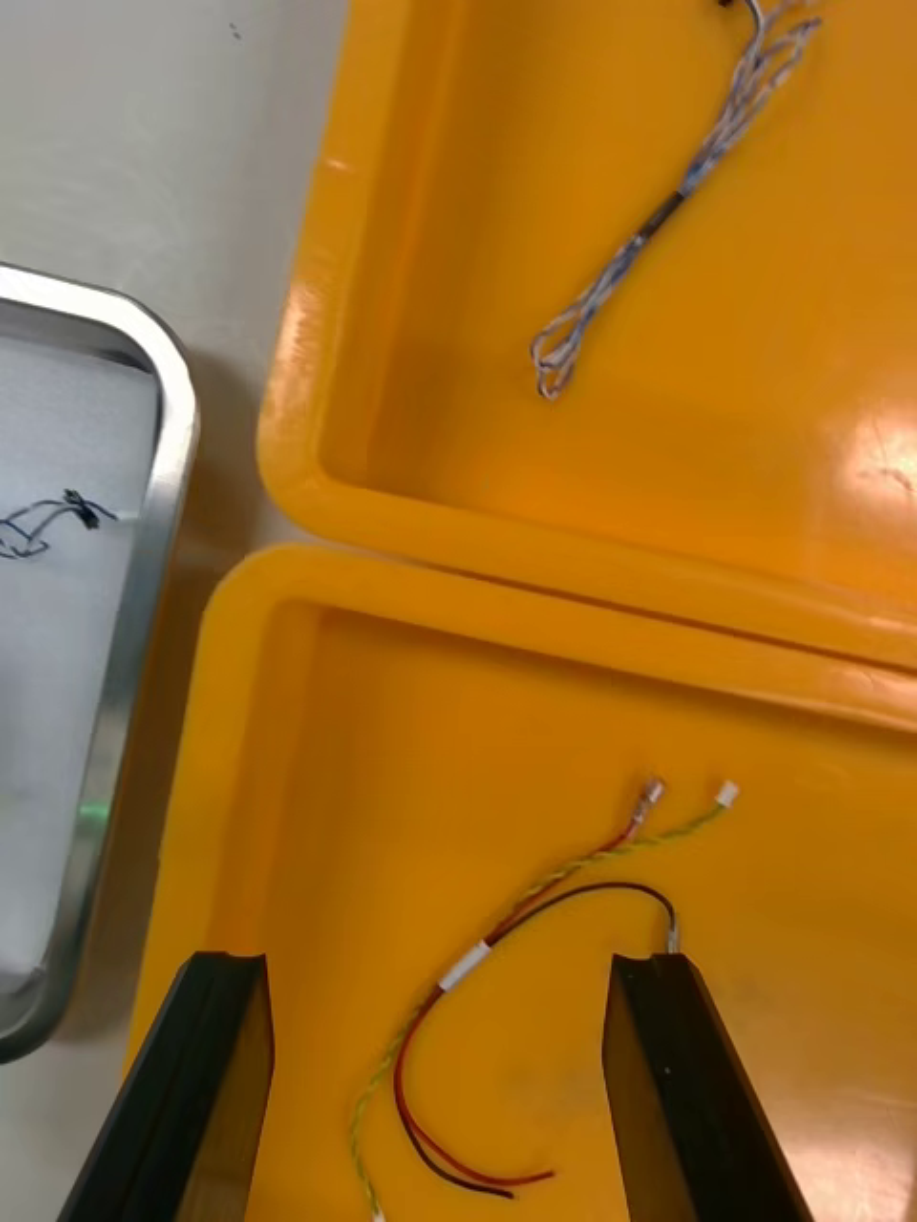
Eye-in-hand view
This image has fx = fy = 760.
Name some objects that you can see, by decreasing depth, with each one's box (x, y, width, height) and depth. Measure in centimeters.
1. yellow plastic tray: [132, 548, 785, 674], 26.5 cm
2. yellow plastic tray: [260, 0, 657, 666], 25.4 cm
3. blue white wire bundle: [531, 0, 290, 401], 24.3 cm
4. silver metal tray: [0, 265, 199, 797], 22.9 cm

